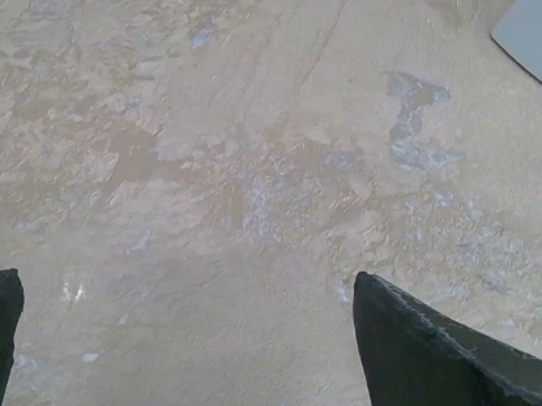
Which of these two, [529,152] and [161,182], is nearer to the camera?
[161,182]

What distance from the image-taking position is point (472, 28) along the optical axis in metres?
0.307

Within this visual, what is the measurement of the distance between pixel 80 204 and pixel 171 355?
0.079 meters

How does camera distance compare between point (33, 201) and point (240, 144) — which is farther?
point (240, 144)

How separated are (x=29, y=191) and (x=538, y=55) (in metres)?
0.253

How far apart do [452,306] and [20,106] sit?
8.57 inches

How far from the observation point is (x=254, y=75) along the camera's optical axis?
0.928 feet

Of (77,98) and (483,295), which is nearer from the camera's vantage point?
(483,295)

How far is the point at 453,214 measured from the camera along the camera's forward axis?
0.839 feet

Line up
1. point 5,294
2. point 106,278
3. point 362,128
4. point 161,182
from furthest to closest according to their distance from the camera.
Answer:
point 362,128 → point 161,182 → point 106,278 → point 5,294

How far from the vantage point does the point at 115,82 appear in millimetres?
275

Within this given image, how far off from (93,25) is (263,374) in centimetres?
19.9

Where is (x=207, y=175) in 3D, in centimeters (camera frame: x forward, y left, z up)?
(25.5, 3.0, 1.3)

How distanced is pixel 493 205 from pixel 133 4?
20.9 centimetres

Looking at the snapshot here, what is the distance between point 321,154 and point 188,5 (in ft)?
0.378

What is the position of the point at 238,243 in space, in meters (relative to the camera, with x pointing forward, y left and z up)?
(0.241, 0.015, -0.017)

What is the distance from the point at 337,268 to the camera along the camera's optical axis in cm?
24.0

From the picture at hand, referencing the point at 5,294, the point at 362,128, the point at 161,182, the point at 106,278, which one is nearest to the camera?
the point at 5,294

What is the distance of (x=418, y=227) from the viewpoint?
9.89 inches

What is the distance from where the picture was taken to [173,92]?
0.275 m

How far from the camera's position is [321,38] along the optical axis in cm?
29.7

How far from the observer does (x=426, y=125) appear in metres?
0.276

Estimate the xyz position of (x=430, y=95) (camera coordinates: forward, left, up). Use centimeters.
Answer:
(28.5, -7.8, 5.3)
